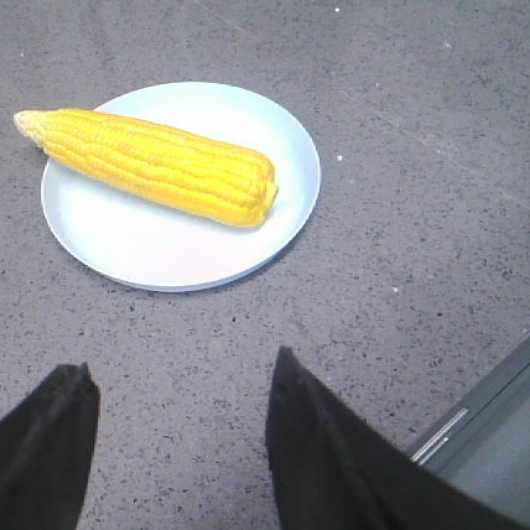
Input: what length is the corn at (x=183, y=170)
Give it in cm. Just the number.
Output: 17.9
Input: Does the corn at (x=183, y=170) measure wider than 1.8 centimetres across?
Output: Yes
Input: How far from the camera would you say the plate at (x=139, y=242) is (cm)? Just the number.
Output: 38.5
